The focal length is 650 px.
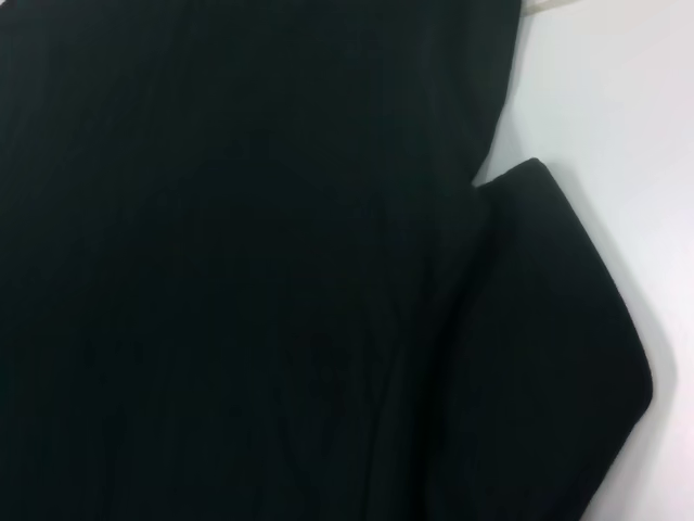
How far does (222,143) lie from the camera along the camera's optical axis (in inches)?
14.68

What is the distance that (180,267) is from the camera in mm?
337

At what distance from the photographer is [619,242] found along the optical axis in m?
0.23

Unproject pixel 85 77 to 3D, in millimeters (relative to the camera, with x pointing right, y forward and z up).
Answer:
(-200, 494, 138)

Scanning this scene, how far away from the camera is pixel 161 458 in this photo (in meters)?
0.28

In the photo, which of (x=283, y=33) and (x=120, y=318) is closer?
(x=120, y=318)

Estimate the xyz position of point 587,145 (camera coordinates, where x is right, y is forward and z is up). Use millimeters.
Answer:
(92, 261, 46)

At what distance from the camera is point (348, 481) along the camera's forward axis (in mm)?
235

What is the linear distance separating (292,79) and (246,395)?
18.5cm

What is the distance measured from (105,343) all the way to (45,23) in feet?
1.25

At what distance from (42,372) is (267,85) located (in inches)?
7.82

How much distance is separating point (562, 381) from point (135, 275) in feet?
0.76

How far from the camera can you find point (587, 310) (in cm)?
22.5

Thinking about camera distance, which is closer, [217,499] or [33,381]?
[217,499]

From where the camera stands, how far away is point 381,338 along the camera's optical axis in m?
0.26

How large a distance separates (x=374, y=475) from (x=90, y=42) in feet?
1.42

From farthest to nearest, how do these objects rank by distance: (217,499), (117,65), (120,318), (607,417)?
1. (117,65)
2. (120,318)
3. (217,499)
4. (607,417)

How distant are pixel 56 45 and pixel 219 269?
34.0 cm

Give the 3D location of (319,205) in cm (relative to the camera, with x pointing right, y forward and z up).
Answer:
(-1.6, 31.0, 2.7)

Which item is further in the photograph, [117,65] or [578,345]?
[117,65]

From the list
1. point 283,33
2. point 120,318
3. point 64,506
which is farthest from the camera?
point 283,33

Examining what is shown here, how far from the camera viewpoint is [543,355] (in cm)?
22.4

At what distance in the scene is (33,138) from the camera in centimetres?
48.6
